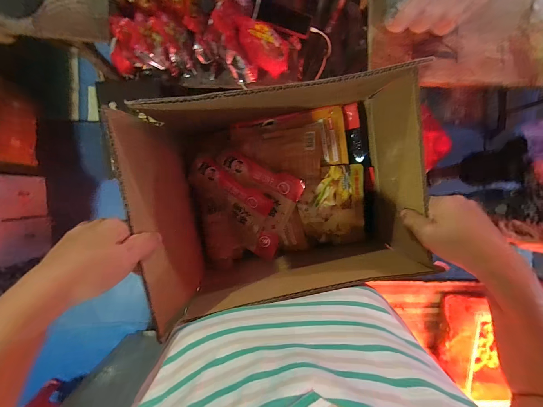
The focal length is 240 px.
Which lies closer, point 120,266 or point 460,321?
point 120,266

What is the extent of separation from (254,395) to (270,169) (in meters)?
0.315

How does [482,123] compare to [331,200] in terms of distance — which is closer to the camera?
[331,200]

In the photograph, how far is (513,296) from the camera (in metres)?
0.267

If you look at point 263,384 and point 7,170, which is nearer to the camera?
point 263,384

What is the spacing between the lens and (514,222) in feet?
2.229

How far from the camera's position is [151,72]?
694 mm

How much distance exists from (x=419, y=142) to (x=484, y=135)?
65.66 inches

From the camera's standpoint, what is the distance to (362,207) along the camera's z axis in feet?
1.453

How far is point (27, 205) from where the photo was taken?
1245mm

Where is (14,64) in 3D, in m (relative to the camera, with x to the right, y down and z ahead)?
(-1.268, -0.687, 1.187)

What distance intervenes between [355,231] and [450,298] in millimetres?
530

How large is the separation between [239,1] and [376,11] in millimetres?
379

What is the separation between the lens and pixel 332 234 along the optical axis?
470 mm

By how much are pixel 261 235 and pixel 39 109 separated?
65.68 inches

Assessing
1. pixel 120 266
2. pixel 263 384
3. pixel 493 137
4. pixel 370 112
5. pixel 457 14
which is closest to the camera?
pixel 263 384

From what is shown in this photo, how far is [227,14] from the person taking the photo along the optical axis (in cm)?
57.9

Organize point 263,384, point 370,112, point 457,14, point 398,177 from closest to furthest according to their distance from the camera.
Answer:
point 263,384
point 398,177
point 370,112
point 457,14

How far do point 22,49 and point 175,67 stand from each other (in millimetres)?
1171

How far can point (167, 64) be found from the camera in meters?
0.649

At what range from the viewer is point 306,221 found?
0.467m

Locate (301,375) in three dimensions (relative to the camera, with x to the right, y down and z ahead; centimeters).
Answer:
(2.4, 13.8, 19.2)

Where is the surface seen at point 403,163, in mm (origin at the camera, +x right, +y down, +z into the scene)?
(186, -57, 339)
